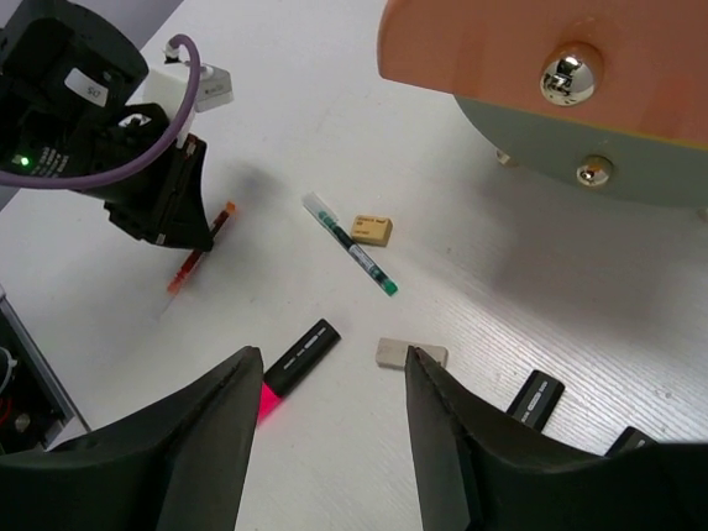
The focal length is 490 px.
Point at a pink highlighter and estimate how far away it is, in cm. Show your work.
Position in the image: (288, 371)
Endpoints: (279, 359), (301, 380)
Size in pixels = √((301 - 279)² + (380 - 359)²) = 30 px
Actual size ≈ 2.7 cm
Distance from the camera = focal length · actual size / size in pixels = 490 · 2.7 / 30 = 44.1 cm
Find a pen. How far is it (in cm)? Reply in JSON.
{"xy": [313, 204], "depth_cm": 47.2}
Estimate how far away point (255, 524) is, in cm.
38.3
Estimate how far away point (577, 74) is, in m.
0.180
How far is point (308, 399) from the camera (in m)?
0.405
